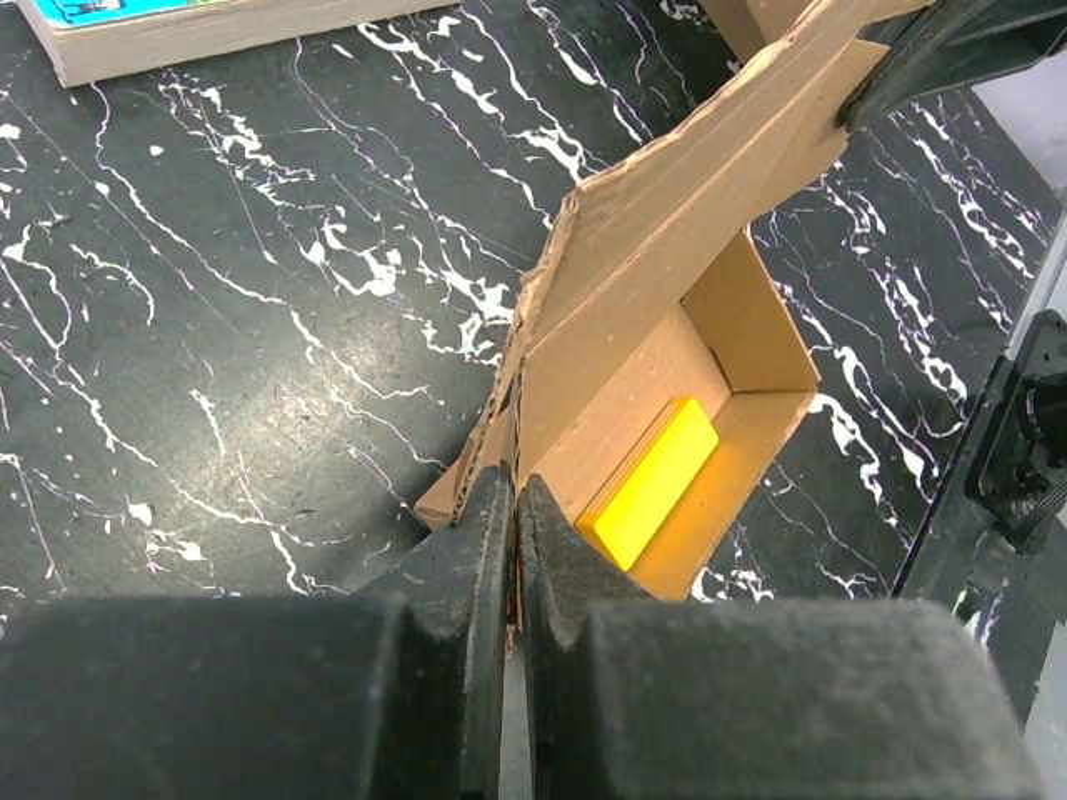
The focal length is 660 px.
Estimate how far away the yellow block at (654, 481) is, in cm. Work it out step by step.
True size ≈ 3.1 cm
Opposite edges: (626, 459), (677, 499)
Apparent size = √((677 − 626)² + (499 − 459)²) = 65 px
Distance = focal length × true size / apparent size = 660 × 3.1 / 65 = 31.5 cm
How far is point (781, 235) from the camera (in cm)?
40.6
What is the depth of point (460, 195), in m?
0.318
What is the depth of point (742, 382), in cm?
34.3
